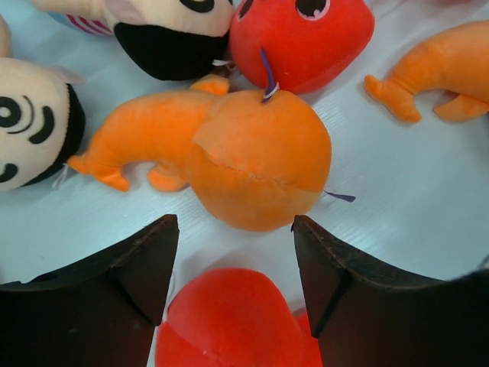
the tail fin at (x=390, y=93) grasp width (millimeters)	21
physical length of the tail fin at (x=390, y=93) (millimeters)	68
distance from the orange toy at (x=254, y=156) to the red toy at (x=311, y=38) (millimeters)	93
